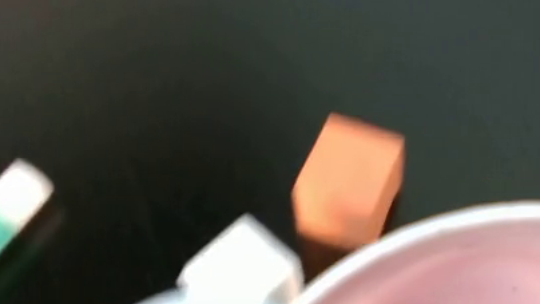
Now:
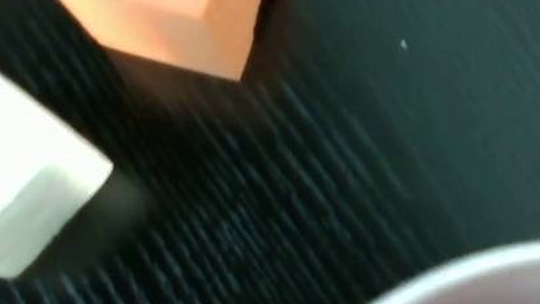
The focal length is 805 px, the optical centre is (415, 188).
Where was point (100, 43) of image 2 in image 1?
[300, 225]
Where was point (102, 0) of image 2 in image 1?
[319, 201]
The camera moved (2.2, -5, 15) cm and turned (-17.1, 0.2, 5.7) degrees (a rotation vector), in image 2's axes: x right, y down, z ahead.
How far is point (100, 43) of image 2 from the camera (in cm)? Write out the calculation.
Match in image 1: (300, 225)
Lens distortion: small
Corrected for the turn = (300, 225) rotated by (17.1, -0.2, -5.7) degrees = (286, -7)
Parallax in x = 286 − 100 = 186 px
Pixels from centre = 286 − 415 = -129 px
Depth = (focal length × move right − pixels from centre × move ahead) / parallax = (805 × 2.2 − (-129) × 15) / 186 = (1771 − (-1935)) / 186 = 3706 / 186 = 19.9 cm
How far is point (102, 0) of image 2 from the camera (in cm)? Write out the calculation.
Match in image 1: (319, 201)
Lens distortion: small
Corrected for the turn = (319, 201) rotated by (17.1, -0.2, -5.7) degrees = (302, -35)
Parallax in x = 302 − 102 = 200 px
Pixels from centre = 302 − 415 = -113 px
Depth = (focal length × move right − pixels from centre × move ahead) / parallax = (805 × 2.2 − (-113) × 15) / 200 = (1771 − (-1695)) / 200 = 3466 / 200 = 17.3 cm
